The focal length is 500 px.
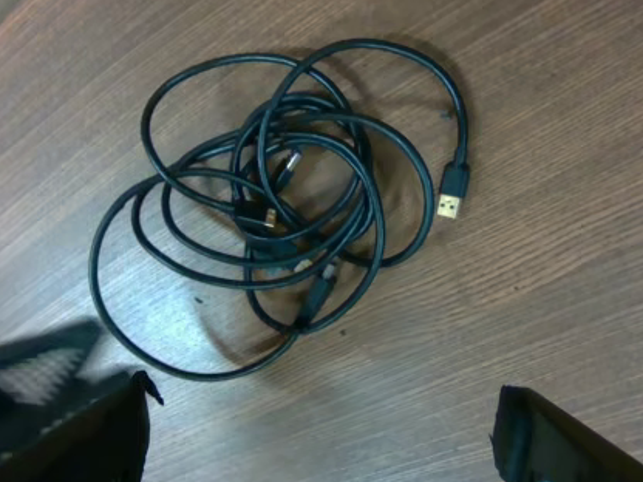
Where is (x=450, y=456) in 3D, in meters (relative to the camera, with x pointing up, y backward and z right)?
(-0.130, -0.305, 0.078)

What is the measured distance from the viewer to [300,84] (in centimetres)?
32.5

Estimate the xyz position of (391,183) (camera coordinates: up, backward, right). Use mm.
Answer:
(36, -308, 43)

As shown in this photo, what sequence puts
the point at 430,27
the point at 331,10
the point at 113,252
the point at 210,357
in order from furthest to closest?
the point at 113,252, the point at 210,357, the point at 331,10, the point at 430,27

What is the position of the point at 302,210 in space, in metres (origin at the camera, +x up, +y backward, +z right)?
(0.020, -0.330, -0.013)

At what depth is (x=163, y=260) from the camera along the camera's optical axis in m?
0.36

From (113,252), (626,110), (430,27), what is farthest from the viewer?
(113,252)

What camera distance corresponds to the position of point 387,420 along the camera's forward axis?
318 mm

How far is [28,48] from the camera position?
0.41 metres

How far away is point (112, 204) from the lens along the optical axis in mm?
387

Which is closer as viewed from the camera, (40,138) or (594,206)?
(594,206)

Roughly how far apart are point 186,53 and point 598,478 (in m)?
0.36

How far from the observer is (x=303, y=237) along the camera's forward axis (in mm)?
325

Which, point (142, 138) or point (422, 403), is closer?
point (422, 403)

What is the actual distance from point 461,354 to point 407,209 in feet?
0.30

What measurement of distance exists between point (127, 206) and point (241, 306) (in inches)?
4.77

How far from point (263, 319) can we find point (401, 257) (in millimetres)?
104

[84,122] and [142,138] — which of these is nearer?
[142,138]

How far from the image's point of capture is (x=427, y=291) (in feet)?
1.00

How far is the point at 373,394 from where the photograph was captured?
0.32m

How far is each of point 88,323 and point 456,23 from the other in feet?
0.89

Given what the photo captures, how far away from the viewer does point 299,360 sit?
0.34 meters

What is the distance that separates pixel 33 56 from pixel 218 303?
26.1 centimetres
